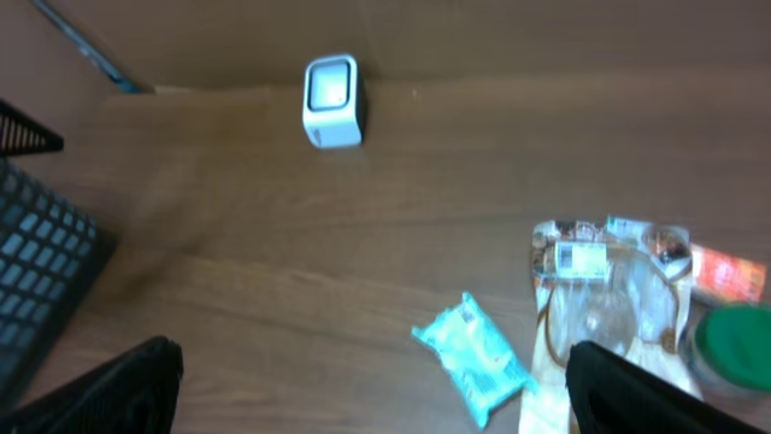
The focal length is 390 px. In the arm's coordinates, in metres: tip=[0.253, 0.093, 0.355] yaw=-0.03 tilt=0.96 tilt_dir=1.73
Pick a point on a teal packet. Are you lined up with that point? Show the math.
Teal packet: pixel (464, 338)
Going straight down, the gripper lands at: (474, 413)
Offset right in the picture ≈ -0.003 m
Offset up in the picture ≈ 0.074 m
Picture right, in the arm's axes = (cos(yaw), sin(yaw)) = (cos(-0.03), sin(-0.03)) = (1.000, -0.030)
Picture up, in the arm's axes = (-sin(yaw), cos(yaw)) = (0.030, 1.000)
Move = offset right · picture right + offset up · picture up = -0.003 · (1.000, -0.030) + 0.074 · (0.030, 1.000) = (-0.001, 0.074) m
Target = tip + move = (0.253, 0.093) + (-0.001, 0.074) = (0.252, 0.167) m
Length of the move = √((-0.001)² + 0.074²) = 0.074 m
Lined up (within 0.02 m)? 0.074 ≥ 0.02, so no
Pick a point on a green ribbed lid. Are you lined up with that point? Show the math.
Green ribbed lid: pixel (735, 329)
Going straight down, the gripper lands at: (474, 413)
Offset right in the picture ≈ 0.213 m
Offset up in the picture ≈ 0.055 m
Picture right, in the arm's axes = (cos(yaw), sin(yaw)) = (cos(-0.03), sin(-0.03)) = (1.000, -0.030)
Picture up, in the arm's axes = (-sin(yaw), cos(yaw)) = (0.030, 1.000)
Move = offset right · picture right + offset up · picture up = 0.213 · (1.000, -0.030) + 0.055 · (0.030, 1.000) = (0.215, 0.049) m
Target = tip + move = (0.253, 0.093) + (0.215, 0.049) = (0.468, 0.142) m
Length of the move = √(0.215² + 0.049²) = 0.221 m
Lined up (within 0.02 m)? 0.221 ≥ 0.02, so no
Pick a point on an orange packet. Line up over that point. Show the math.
Orange packet: pixel (729, 277)
Going straight down, the gripper lands at: (474, 413)
Offset right in the picture ≈ 0.252 m
Offset up in the picture ≈ 0.113 m
Picture right, in the arm's axes = (cos(yaw), sin(yaw)) = (cos(-0.03), sin(-0.03)) = (1.000, -0.030)
Picture up, in the arm's axes = (-sin(yaw), cos(yaw)) = (0.030, 1.000)
Move = offset right · picture right + offset up · picture up = 0.252 · (1.000, -0.030) + 0.113 · (0.030, 1.000) = (0.255, 0.105) m
Target = tip + move = (0.253, 0.093) + (0.255, 0.105) = (0.508, 0.198) m
Length of the move = √(0.255² + 0.105²) = 0.276 m
Already lined up (within 0.02 m)? 0.276 ≥ 0.02, so no
